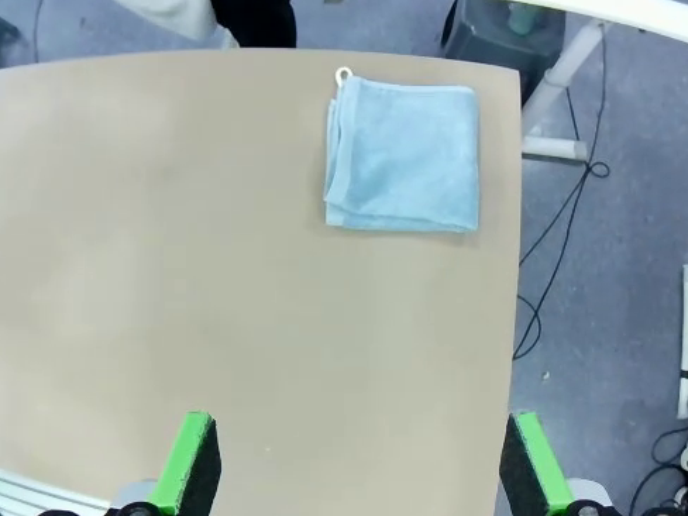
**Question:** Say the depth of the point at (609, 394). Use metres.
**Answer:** 1.394

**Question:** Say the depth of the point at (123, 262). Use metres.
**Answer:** 0.596

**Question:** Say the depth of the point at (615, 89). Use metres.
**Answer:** 1.526

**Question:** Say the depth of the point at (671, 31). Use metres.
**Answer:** 0.631

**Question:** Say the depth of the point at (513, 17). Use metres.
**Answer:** 1.087

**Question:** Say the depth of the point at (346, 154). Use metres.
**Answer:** 0.572

